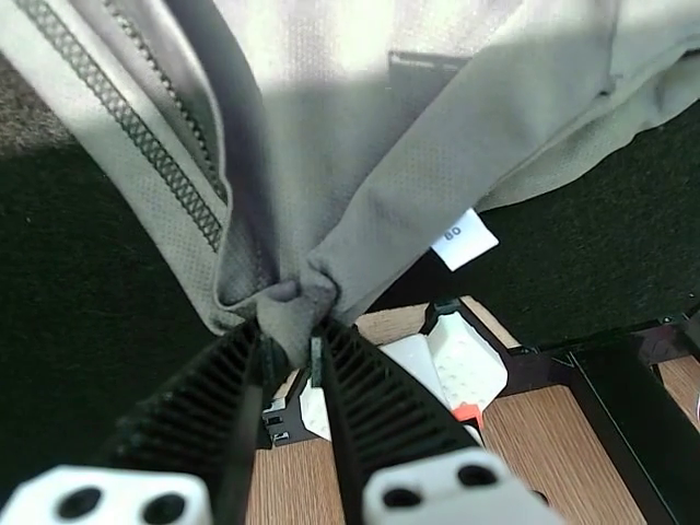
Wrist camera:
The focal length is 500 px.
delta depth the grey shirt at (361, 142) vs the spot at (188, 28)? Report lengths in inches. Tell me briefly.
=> Estimated 0.9 inches.
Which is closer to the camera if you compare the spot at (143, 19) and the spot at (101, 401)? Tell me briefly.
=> The spot at (143, 19) is closest.
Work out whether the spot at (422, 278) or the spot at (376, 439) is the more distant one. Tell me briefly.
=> The spot at (422, 278) is the farther one.
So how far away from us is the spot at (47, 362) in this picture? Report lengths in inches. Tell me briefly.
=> About 8.6 inches.
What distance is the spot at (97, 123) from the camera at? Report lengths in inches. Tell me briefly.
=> It's 5.3 inches away.
